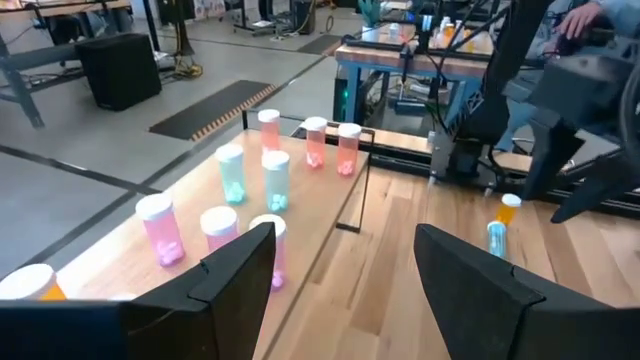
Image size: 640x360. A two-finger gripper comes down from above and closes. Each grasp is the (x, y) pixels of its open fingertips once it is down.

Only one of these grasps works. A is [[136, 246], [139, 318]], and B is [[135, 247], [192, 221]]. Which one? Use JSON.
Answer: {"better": "B", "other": "finger_hits_object"}

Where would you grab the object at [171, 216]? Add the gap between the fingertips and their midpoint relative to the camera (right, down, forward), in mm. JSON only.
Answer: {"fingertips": [[132, 241], [192, 221]], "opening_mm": 48, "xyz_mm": [-134, 41, 271]}

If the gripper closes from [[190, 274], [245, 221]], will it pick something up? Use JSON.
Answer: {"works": true}

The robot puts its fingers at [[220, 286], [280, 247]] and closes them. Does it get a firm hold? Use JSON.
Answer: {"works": false, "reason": "misses"}

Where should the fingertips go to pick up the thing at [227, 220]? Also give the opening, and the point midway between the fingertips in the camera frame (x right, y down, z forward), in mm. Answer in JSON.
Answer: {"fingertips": [[193, 254], [255, 239]], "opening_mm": 48, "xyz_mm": [-78, 51, 259]}

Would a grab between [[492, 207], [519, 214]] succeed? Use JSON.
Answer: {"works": true}

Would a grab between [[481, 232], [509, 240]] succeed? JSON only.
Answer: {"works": true}

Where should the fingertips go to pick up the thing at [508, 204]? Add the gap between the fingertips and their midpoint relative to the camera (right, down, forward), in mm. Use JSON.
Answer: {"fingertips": [[488, 213], [523, 223]], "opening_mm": 51, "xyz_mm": [299, 58, 523]}

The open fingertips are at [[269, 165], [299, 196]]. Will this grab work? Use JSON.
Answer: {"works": true}

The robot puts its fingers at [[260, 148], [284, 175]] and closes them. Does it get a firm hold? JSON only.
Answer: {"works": false, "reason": "finger_hits_object"}

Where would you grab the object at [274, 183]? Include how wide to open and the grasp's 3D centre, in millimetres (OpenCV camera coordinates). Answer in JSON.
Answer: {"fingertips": [[259, 181], [295, 181]], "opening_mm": 37, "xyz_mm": [-46, -1, 337]}

